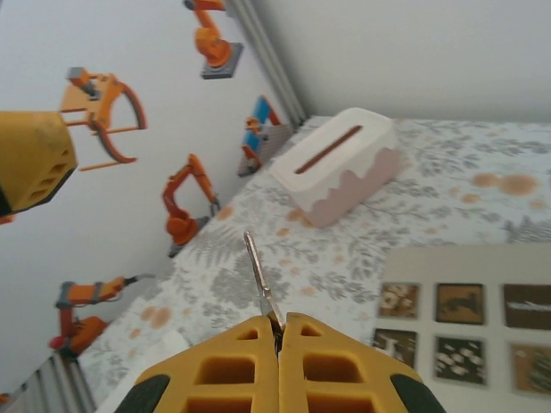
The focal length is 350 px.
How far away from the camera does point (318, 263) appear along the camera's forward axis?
0.52 meters

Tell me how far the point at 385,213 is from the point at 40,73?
592 mm

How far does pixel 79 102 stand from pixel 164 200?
0.24 m

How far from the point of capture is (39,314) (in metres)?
0.64

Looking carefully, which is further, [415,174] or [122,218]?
[122,218]

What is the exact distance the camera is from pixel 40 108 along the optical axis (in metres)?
0.57

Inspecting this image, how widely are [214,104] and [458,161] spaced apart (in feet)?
1.65

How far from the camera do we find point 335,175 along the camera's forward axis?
0.52 metres

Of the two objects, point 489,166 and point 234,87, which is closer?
point 489,166

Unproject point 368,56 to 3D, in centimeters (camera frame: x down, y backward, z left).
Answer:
(-29.4, -68.7, -18.3)

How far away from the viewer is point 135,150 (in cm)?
68.7

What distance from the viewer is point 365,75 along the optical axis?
0.72 m

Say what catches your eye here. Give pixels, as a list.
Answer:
- key (257, 268)

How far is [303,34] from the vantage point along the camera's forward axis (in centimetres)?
76.1

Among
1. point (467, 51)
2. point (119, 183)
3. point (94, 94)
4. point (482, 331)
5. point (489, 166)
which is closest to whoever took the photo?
point (482, 331)

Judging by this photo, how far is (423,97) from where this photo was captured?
0.67 metres

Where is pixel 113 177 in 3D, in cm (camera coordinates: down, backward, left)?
(-5.5, -67.2, 31.0)

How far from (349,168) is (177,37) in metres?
0.45
